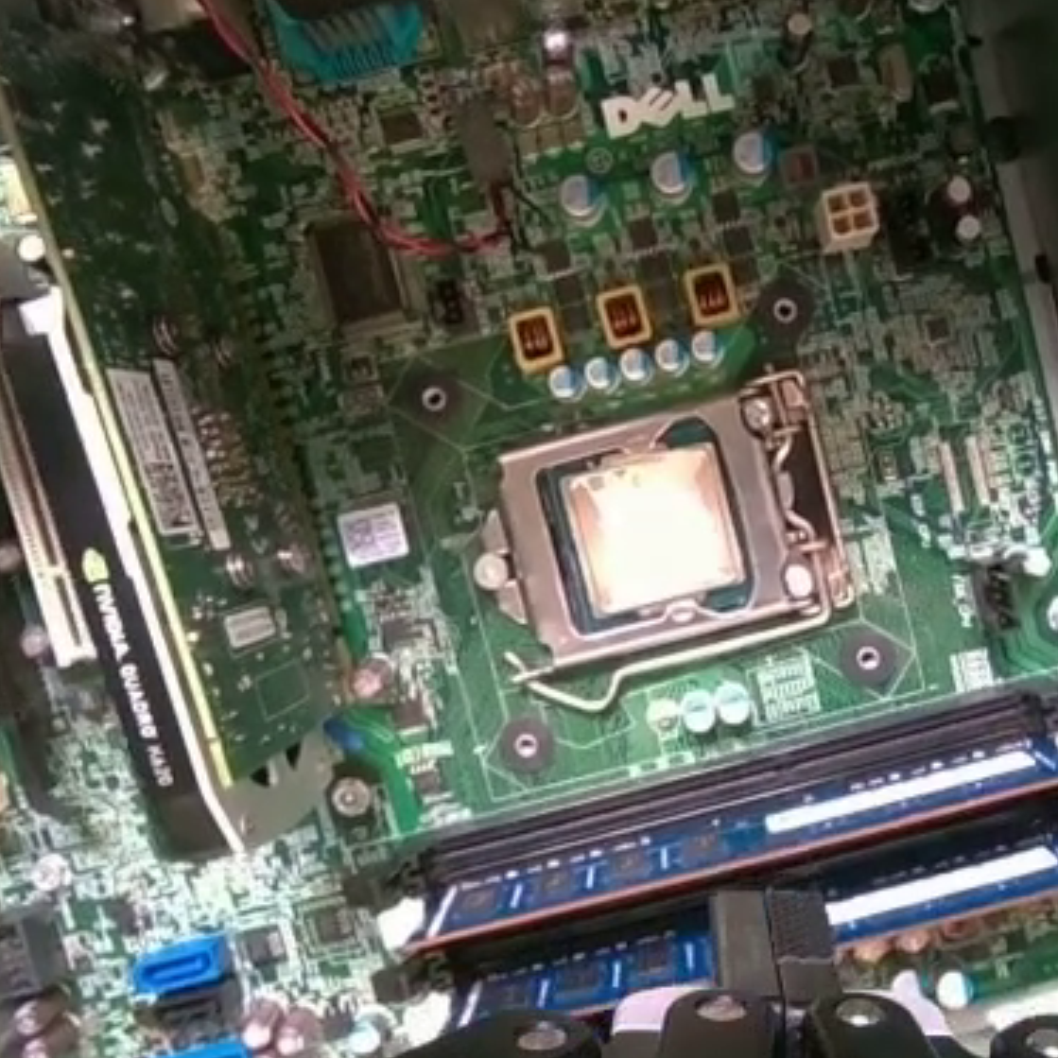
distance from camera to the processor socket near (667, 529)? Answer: 9.1 inches
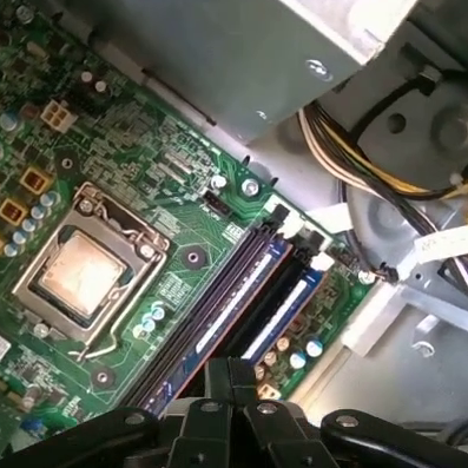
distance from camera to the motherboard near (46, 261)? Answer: 8.7 inches
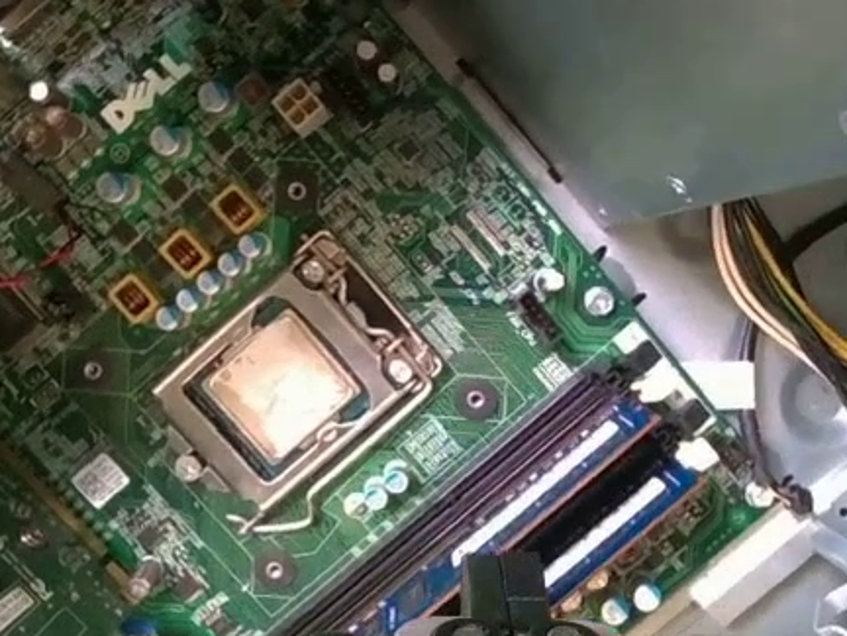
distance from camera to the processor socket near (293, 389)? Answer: 8.2 inches
